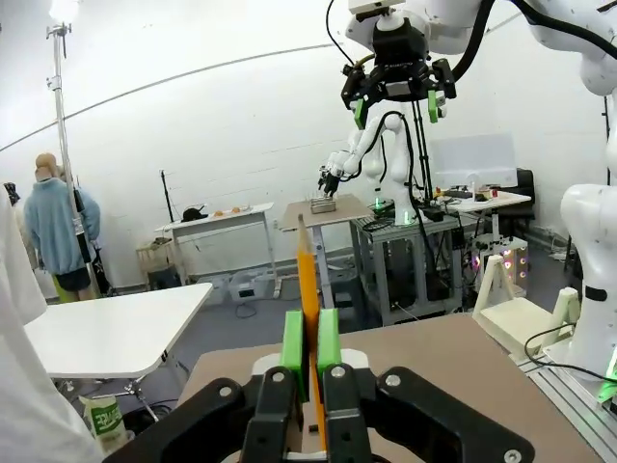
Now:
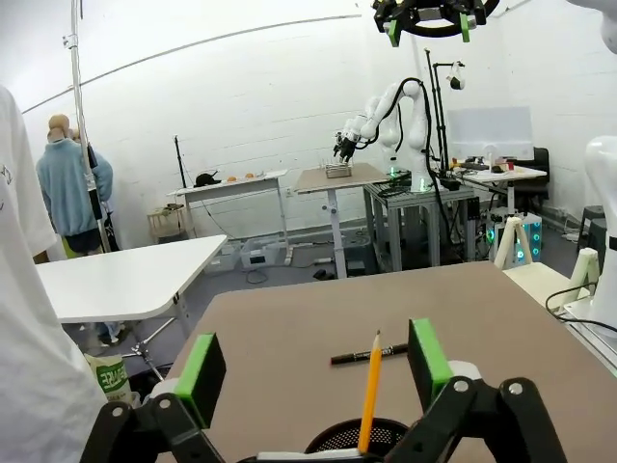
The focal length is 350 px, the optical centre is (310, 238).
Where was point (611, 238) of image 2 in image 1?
[587, 287]
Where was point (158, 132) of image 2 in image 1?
[145, 166]
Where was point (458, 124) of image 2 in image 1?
[441, 155]
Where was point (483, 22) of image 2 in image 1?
[453, 94]
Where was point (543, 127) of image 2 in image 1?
[527, 150]
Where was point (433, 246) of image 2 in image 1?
[419, 278]
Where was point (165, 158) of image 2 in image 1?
[152, 192]
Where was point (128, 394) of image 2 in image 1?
[123, 434]
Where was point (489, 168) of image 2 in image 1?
[472, 196]
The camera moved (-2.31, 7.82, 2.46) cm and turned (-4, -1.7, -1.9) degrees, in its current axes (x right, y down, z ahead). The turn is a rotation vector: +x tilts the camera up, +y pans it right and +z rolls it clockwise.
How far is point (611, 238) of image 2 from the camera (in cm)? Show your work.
In image 1: (587, 287)
Lens distortion: too large to triangulate
Estimated depth ≈ 50.0 cm
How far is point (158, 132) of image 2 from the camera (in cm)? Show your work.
In image 1: (145, 166)
Lens distortion: too large to triangulate
Estimated depth ≈ 403.0 cm
